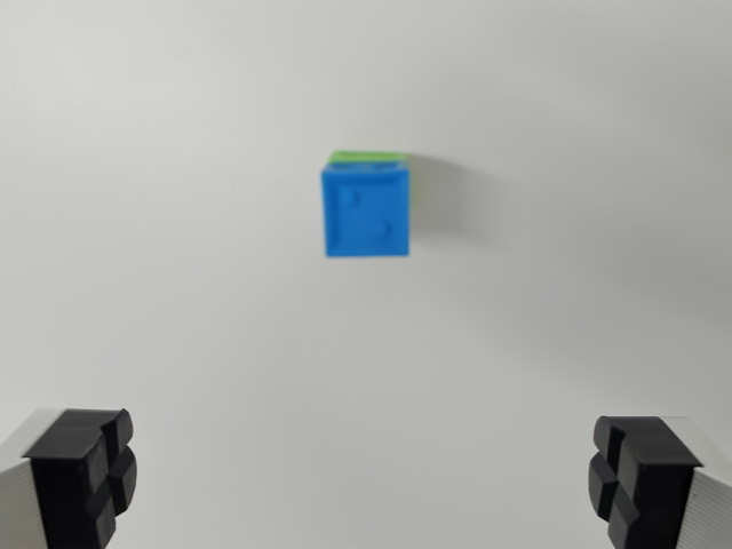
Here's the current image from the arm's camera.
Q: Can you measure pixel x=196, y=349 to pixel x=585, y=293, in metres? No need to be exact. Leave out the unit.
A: 0.33
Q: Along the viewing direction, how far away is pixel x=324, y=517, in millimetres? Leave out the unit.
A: 537
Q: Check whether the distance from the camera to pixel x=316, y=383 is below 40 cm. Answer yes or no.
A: no
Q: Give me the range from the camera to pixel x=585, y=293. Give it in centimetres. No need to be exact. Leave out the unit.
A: 48
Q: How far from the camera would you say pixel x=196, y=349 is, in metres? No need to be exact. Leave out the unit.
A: 0.49
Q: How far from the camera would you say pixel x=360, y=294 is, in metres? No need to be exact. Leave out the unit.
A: 0.48
